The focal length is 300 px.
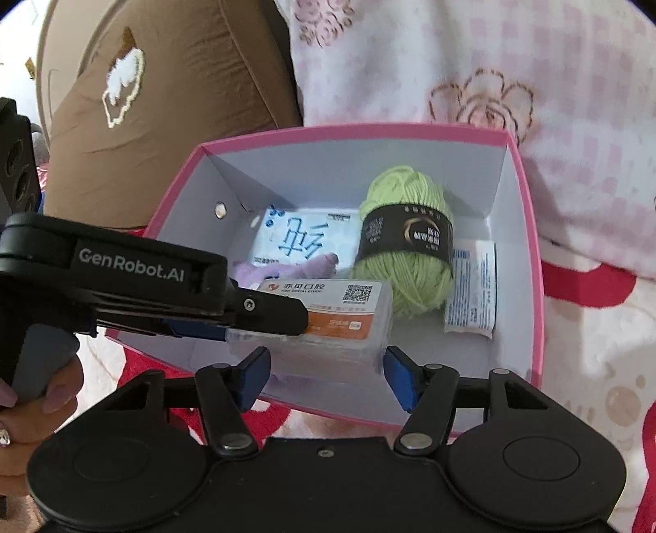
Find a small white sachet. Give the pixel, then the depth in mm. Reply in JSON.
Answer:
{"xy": [471, 287], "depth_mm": 236}

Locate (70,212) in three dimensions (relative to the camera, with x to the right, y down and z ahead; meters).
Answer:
(-0.492, -0.136, 0.427)

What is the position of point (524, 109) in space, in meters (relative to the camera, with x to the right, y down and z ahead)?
(0.169, -0.148, 0.187)

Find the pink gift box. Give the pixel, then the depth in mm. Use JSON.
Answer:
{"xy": [529, 229], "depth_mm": 157}

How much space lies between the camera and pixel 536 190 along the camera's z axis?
227 mm

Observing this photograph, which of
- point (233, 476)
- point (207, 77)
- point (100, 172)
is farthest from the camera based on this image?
point (100, 172)

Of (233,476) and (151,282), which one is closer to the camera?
(233,476)

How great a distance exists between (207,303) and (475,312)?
205 mm

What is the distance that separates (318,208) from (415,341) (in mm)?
179

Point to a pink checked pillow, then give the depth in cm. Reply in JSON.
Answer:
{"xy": [533, 82], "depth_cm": 16.5}

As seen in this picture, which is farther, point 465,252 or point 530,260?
point 465,252

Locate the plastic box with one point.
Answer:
(349, 311)

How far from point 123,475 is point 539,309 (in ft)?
0.588

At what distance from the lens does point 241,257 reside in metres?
0.335

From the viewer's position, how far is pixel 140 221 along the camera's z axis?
418 mm

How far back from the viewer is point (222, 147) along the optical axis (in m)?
0.279

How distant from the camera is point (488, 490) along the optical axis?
0.043 metres

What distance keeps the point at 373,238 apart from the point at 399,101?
13.9cm

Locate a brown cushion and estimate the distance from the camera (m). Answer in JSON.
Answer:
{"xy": [163, 102], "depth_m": 0.287}

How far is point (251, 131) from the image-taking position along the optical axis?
0.311 metres

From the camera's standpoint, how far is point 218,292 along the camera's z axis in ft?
0.360

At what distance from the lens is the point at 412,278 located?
0.207 meters
